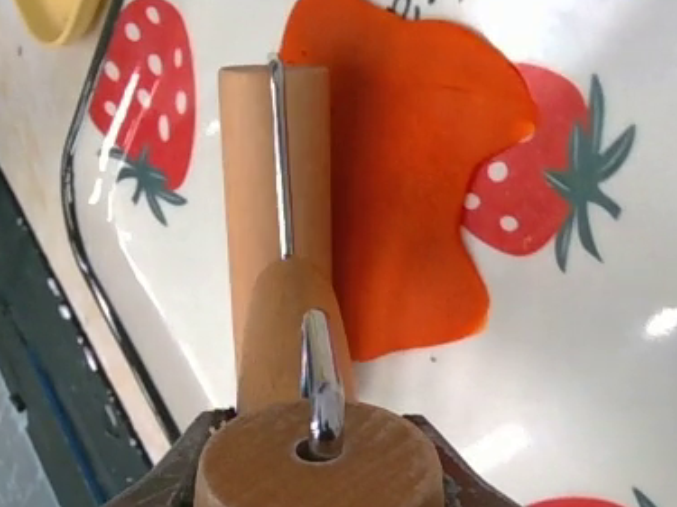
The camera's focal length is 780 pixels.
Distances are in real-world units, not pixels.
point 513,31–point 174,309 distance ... 0.19 m
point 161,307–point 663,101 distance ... 0.23 m
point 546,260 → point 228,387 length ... 0.16 m
